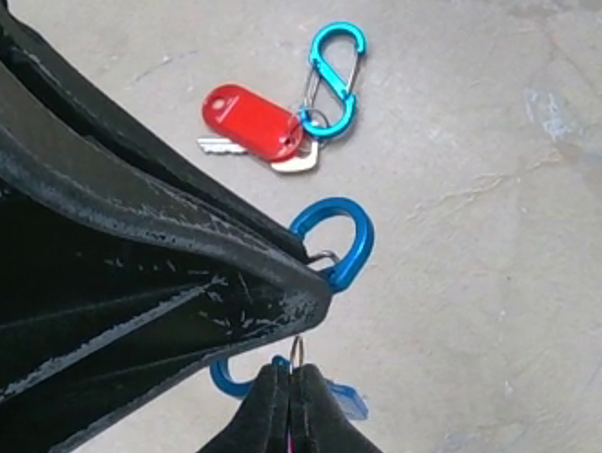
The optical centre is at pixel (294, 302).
pos of the blue clip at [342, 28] relative to cam, x right, y down, z forward, in m

[0.020, -0.114, 0.299]

Tell me the coordinates of the red-tagged key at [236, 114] in the camera's frame of reference, where the axes are x right, y down, z forward, in m.

[-0.025, -0.079, 0.302]

